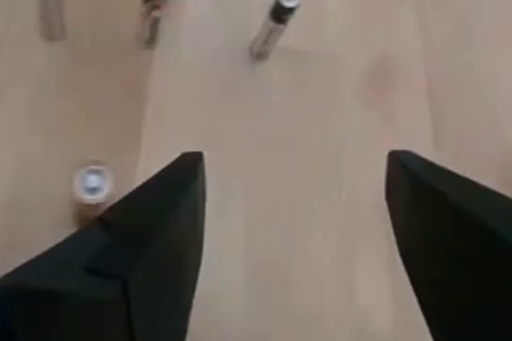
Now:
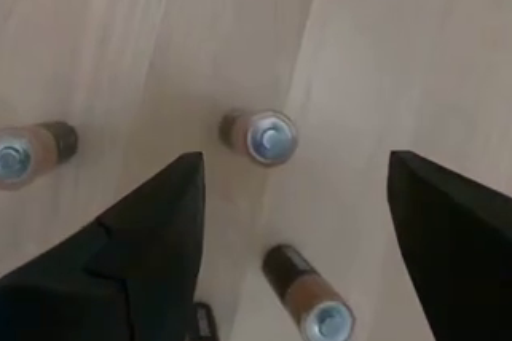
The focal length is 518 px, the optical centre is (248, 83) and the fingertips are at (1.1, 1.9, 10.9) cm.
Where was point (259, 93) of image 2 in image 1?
[107, 184]
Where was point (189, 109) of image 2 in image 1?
[47, 203]
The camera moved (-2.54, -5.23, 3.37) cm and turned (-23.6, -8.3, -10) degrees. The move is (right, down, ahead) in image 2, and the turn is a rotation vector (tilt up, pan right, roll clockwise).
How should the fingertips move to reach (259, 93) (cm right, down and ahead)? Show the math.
Match in image 1: (107, 184)
Lens distortion: small
With the camera's turn undone = (107, 184) rotated by (23.6, 8.3, 10) degrees = (188, -51)
Shift in y = -51 - 93 = -144 px
Pixels from centre = -51 - 83 = -134 px
Depth = (focal length * move down - pixels from centre * move ahead) / shift = (518 * (-5.23) - (-134) * 3.37) / (-144) = (-2709.14 - (-451.58)) / (-144) = -2257.56 / (-144) = 15.7 cm
Right of the camera = (x - centre x) * depth / focal length = (259 - 248) * 15.7 / 518 = 0.3 cm
Down from the camera = (y - centre y) * depth / focal length = (93 - 83) * 15.7 / 518 = 0.3 cm
Offset = (right, down, depth) - fingertips = (0.3, 0.3, 15.7) - (1.1, 1.9, 10.9) = (-0.8, -1.6, 4.8) cm
Between the fingers? no
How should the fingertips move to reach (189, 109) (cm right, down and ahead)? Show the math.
Match in image 1: (47, 203)
Lens distortion: small
With the camera's turn undone = (47, 203) rotated by (23.6, 8.3, 10) degrees = (131, -42)
Shift in y = -42 - 109 = -151 px
Pixels from centre = -42 - 83 = -125 px
Depth = (focal length * move down - pixels from centre * move ahead) / shift = (518 * (-5.23) - (-125) * 3.37) / (-151) = (-2709.14 - (-421.25)) / (-151) = -2287.89 / (-151) = 15.2 cm
Right of the camera = (x - centre x) * depth / focal length = (189 - 248) * 15.2 / 518 = -1.7 cm
Down from the camera = (y - centre y) * depth / focal length = (109 - 83) * 15.2 / 518 = 0.8 cm
Offset = (right, down, depth) - fingertips = (-1.7, 0.8, 15.2) - (1.1, 1.9, 10.9) = (-2.8, -1.1, 4.3) cm
Between the fingers? no
